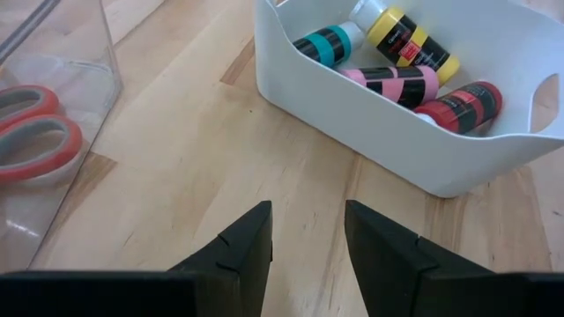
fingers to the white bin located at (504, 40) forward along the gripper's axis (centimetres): 14.0
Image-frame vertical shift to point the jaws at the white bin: up
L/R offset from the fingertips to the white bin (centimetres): right 15.8
